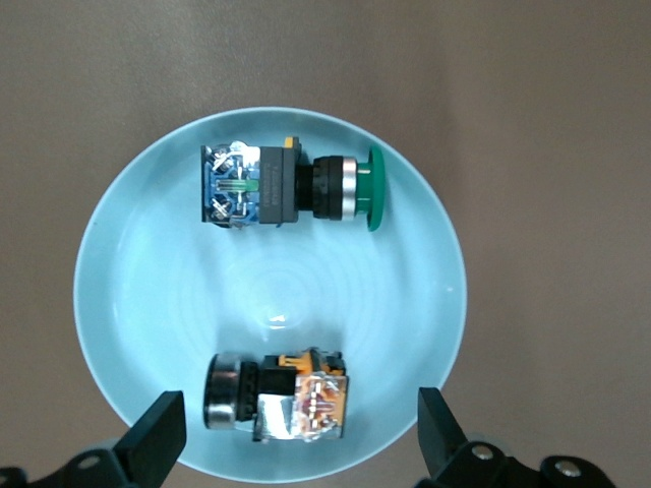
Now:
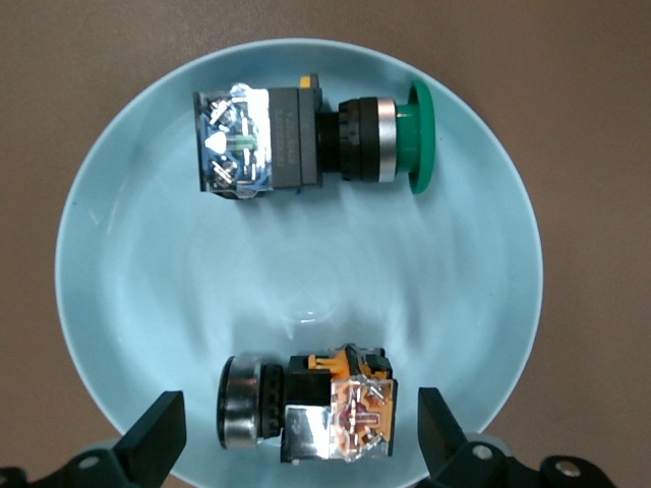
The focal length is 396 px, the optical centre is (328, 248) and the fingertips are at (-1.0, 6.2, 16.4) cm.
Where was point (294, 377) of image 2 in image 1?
[267, 372]
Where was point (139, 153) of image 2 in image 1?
[150, 184]
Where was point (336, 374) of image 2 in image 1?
[301, 371]
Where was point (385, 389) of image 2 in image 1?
[339, 384]
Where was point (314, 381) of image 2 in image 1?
[283, 375]
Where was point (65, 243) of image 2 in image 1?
[85, 255]
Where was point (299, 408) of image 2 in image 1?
[270, 396]
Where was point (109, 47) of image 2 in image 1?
[129, 96]
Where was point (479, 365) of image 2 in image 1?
[419, 366]
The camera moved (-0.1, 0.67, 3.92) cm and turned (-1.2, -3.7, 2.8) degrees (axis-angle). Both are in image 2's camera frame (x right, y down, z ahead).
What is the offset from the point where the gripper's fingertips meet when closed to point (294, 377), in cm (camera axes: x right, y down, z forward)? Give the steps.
In image 1: (267, 372)
Lens distortion: small
Without the rotation = (267, 372) rotated by (1.2, 3.7, -2.8) degrees = (299, 364)
Disparity in y = 364 - 377 = -13 px
Pixels from centre = 364 - 248 = 116 px
Depth = (focal length · move down - pixels from centre · move ahead) / disparity = (396 · 0.67 - 116 · 3.92) / (-13) = (265.32 - 454.72) / (-13) = -189.4 / (-13) = 14.6 cm
Right of the camera = (x - centre x) · depth / focal length = (294 - 328) · 14.6 / 396 = -1.3 cm
Down from the camera = (y - centre y) · depth / focal length = (377 - 248) · 14.6 / 396 = 4.8 cm
From the fingertips = (right, down, depth) - fingertips = (-1.3, 4.8, 14.6) - (-1.0, 6.2, 16.4) = (-0.3, -1.4, -1.8) cm
Between the fingers? maybe
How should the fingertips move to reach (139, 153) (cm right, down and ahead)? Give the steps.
In image 1: (150, 184)
Lens distortion: small
Without the rotation = (150, 184) rotated by (1.2, 3.7, -2.8) degrees = (176, 185)
Disparity in x = 176 - 139 = 37 px
Pixels from centre = 176 - 328 = -152 px
Depth = (focal length · move right - pixels from centre · move ahead) / disparity = (396 · (-0.1) - (-152) · 3.92) / 37 = (-39.6 - (-595.84)) / 37 = 556.24 / 37 = 15.0 cm
Right of the camera = (x - centre x) · depth / focal length = (139 - 328) · 15.0 / 396 = -7.2 cm
Down from the camera = (y - centre y) · depth / focal length = (153 - 248) · 15.0 / 396 = -3.6 cm
From the fingertips = (right, down, depth) - fingertips = (-7.2, -3.6, 15.0) - (-1.0, 6.2, 16.4) = (-6.2, -9.8, -1.4) cm
Between the fingers? no
